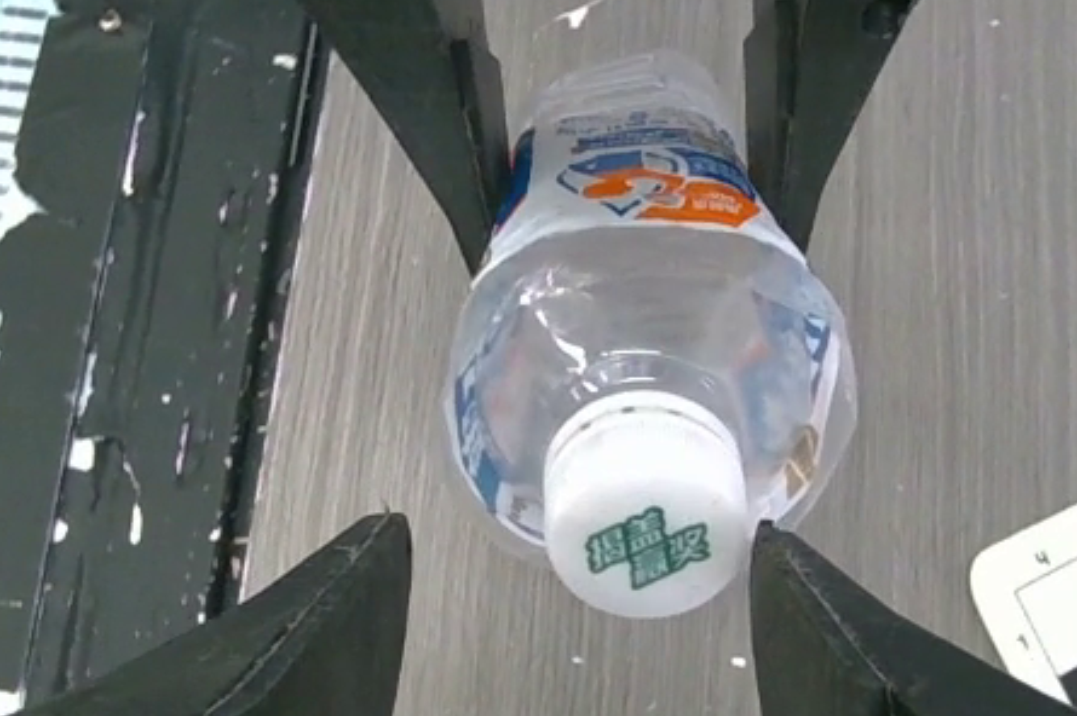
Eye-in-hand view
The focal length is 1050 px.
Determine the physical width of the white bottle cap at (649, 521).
1.1 inches
